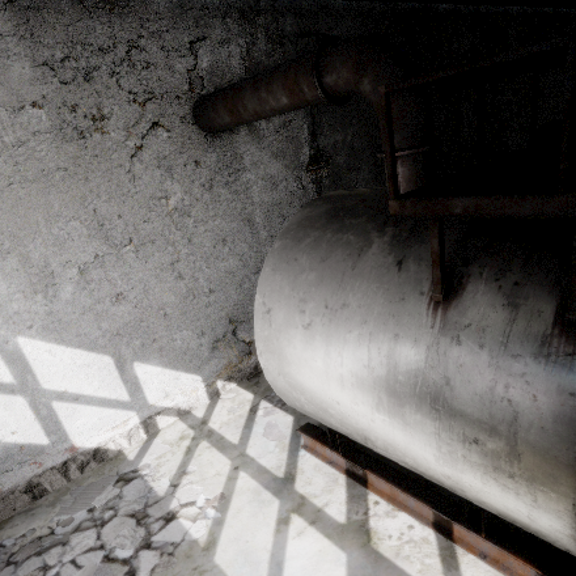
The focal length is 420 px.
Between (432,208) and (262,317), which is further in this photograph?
(262,317)

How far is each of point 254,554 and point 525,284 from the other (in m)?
4.41

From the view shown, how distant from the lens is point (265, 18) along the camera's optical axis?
333 inches

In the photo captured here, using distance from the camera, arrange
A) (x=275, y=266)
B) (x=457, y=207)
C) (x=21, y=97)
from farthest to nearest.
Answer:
(x=21, y=97), (x=275, y=266), (x=457, y=207)

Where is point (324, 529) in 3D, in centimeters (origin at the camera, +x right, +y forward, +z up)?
(47, 504, -311)

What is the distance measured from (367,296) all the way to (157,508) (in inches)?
180

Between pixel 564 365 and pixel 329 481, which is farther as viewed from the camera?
pixel 329 481

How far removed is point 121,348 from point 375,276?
16.6ft

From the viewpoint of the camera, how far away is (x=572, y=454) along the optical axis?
270 centimetres

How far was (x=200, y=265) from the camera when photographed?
8169 millimetres

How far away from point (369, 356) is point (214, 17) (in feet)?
22.2

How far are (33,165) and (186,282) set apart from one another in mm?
2866

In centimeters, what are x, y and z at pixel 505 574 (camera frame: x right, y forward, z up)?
(231, 400, -302)

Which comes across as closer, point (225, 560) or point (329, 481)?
point (225, 560)

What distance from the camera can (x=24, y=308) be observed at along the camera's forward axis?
646cm

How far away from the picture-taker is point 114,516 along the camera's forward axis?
596cm

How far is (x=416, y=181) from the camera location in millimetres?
4835

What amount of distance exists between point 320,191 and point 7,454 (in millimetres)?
7726

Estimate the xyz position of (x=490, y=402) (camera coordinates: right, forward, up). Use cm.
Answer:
(160, 314, -91)

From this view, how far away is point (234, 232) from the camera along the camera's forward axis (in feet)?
28.0

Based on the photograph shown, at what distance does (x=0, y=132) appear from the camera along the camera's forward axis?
20.1 ft

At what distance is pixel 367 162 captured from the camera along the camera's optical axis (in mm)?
10657

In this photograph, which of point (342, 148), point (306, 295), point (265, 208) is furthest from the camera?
point (342, 148)
